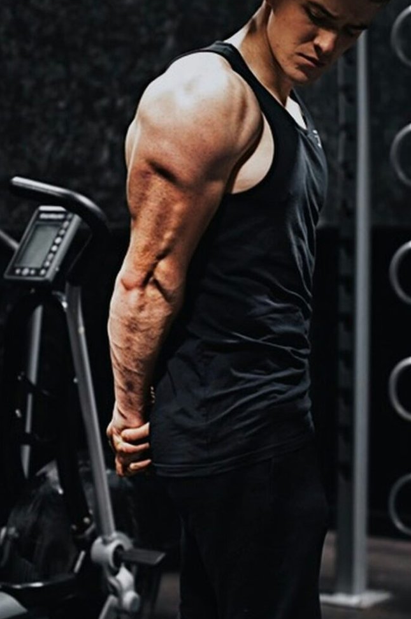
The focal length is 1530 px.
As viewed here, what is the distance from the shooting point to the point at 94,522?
3458 mm

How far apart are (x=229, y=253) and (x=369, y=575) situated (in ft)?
9.91

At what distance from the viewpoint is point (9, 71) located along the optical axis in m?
4.42

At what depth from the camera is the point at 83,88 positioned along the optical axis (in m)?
4.69

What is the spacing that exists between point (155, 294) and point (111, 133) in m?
2.66

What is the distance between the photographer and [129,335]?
226 cm

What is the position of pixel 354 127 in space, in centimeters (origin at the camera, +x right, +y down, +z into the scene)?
(43, -52, 444)

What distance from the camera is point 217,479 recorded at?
2.21m

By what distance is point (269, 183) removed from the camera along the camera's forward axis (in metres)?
2.23

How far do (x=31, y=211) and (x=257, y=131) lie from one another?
237 centimetres

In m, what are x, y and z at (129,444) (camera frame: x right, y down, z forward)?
(-0.12, 0.21, 2.33)

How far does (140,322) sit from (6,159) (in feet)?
7.49

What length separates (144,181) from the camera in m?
2.17

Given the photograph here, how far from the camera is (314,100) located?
5.74 m

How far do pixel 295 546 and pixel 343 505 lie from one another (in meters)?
2.39

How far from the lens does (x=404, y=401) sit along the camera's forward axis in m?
5.76

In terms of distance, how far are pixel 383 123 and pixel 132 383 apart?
405 centimetres

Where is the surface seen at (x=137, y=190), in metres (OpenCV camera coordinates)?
(-0.10, -0.17, 2.19)
